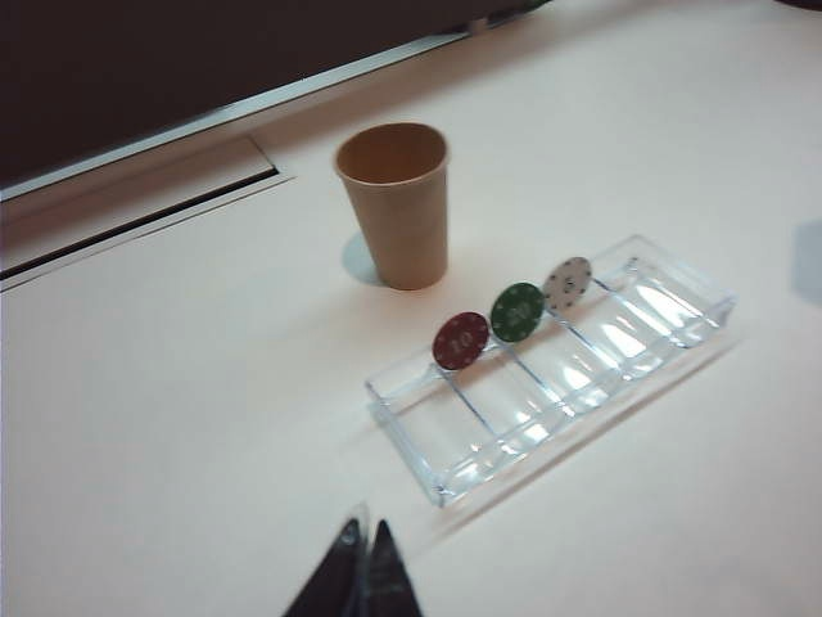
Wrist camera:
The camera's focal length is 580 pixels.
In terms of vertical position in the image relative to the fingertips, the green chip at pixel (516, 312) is further up.
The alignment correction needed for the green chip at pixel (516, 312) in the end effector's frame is 6.3 cm right and 9.0 cm down.
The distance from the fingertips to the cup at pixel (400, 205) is 26.9 cm.
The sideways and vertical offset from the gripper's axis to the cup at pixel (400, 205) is 0.6 cm left and 3.3 cm down.
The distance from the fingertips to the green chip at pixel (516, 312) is 26.3 cm.
